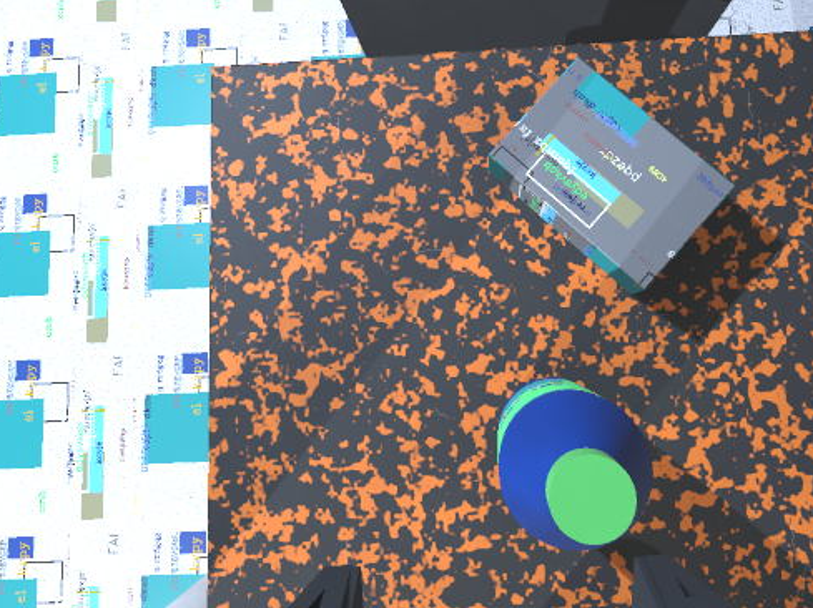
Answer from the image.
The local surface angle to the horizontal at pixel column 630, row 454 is 58 degrees.
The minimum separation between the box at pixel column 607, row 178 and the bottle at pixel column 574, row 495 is 0.062 m.
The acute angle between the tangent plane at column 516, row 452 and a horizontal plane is 58 degrees.
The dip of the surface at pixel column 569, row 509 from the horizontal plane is 0 degrees.
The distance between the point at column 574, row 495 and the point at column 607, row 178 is 0.187 m.
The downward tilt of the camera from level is 81 degrees.
